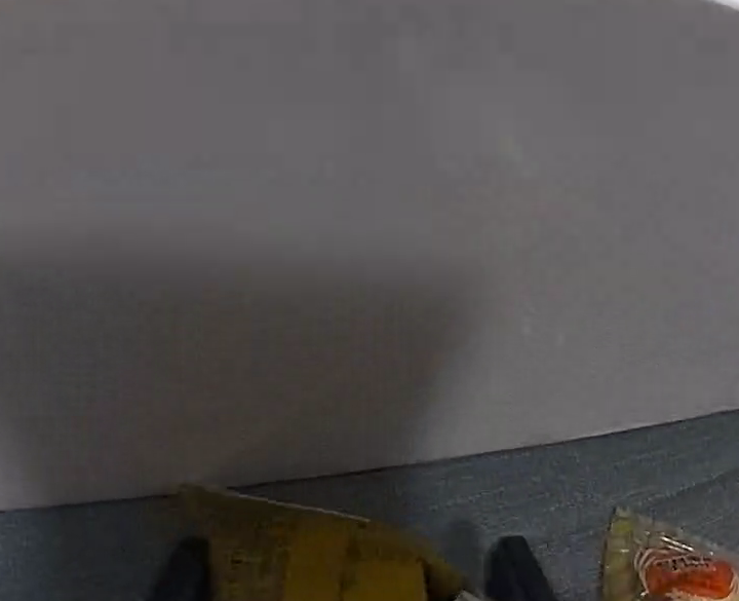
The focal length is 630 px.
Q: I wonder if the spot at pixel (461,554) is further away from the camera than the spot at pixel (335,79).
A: Yep.
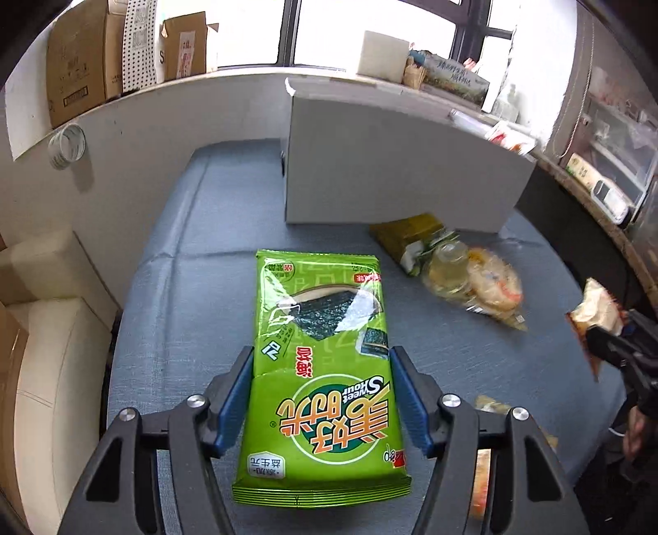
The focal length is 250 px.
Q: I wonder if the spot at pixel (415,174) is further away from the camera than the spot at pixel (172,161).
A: Nope.
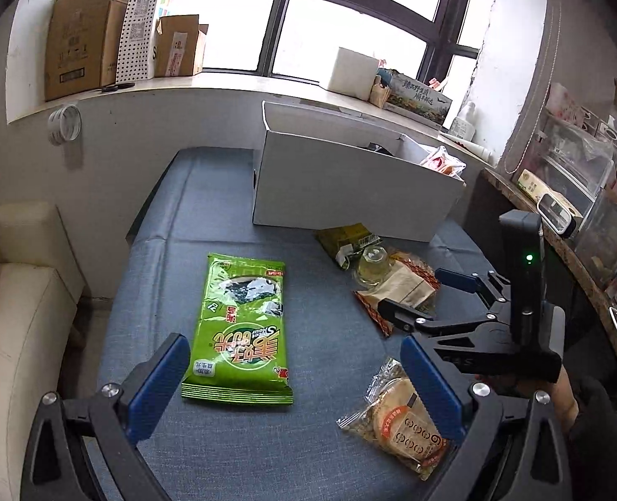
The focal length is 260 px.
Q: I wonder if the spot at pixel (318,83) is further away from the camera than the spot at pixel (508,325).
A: Yep.
